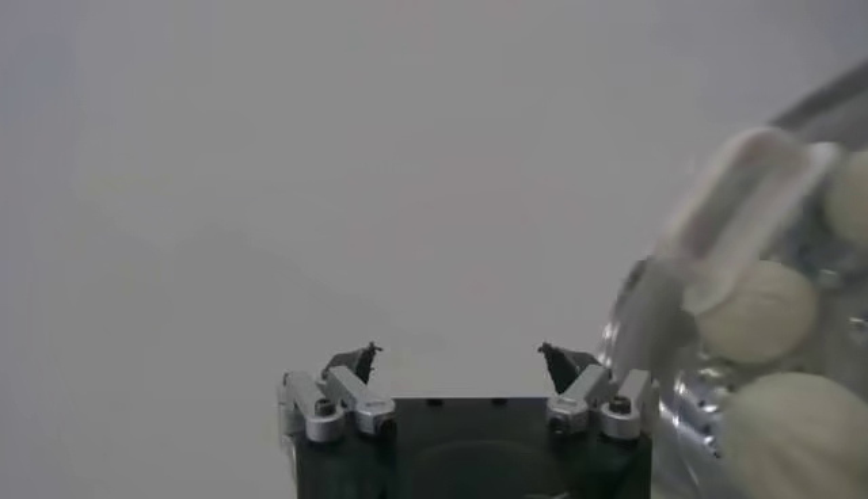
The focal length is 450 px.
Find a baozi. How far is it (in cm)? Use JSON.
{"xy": [760, 311], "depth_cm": 29.6}
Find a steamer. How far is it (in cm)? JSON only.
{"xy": [638, 326], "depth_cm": 33.9}
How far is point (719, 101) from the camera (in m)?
0.573
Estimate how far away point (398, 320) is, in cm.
55.6
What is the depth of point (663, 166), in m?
0.576
